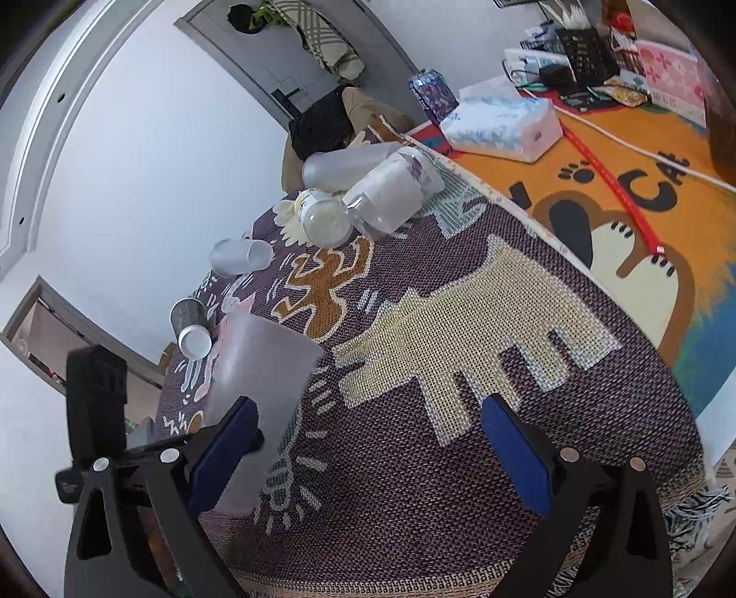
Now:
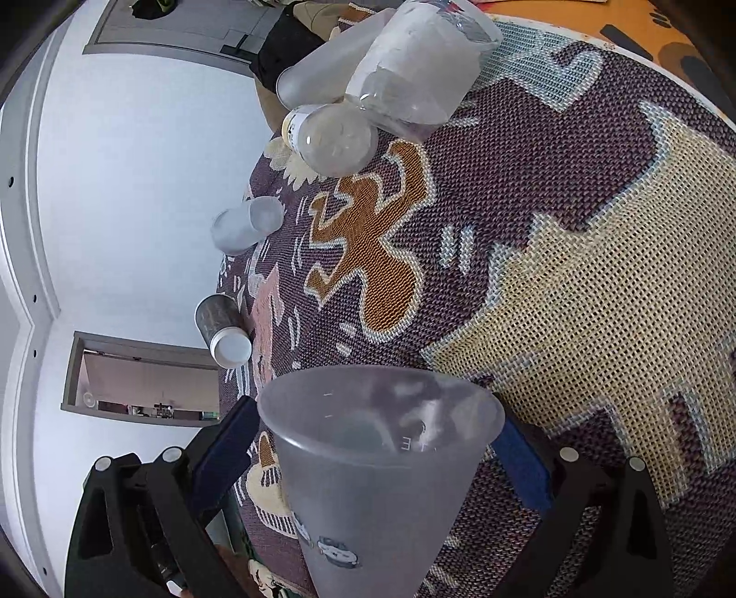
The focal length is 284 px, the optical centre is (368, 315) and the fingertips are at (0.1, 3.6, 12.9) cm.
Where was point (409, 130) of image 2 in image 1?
[369, 232]
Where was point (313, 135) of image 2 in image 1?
[315, 216]
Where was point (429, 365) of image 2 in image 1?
[334, 356]
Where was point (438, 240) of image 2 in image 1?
[359, 295]
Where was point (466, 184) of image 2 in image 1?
[384, 269]
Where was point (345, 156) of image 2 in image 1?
[329, 236]
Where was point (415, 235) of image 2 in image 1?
[349, 291]
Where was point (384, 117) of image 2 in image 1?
[357, 221]
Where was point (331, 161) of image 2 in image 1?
[319, 236]
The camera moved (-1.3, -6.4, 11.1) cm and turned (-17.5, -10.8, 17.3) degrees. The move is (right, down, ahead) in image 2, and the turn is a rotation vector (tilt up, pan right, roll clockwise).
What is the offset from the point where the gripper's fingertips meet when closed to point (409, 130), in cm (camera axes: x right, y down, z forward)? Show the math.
Same point in image 1: (369, 232)
Lens distortion: too large to triangulate
Depth by eye ≈ 14.8 cm
Right of the camera ≈ 2.6 cm
Down from the camera ≈ -11.5 cm
From the fingertips = (right, down, depth) - fingertips = (2.6, -11.5, 14.8) - (0.1, 3.6, 12.9) = (2.5, -15.1, 1.9) cm
Between the fingers? no
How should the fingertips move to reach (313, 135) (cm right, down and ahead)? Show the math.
Same point in image 1: (315, 216)
Lens distortion: too large to triangulate
Depth by eye ≈ 18.1 cm
Right of the camera ≈ -4.2 cm
Down from the camera ≈ -13.7 cm
From the fingertips = (right, down, depth) - fingertips = (-4.2, -13.7, 18.1) - (0.1, 3.6, 12.9) = (-4.3, -17.3, 5.2) cm
Between the fingers? no
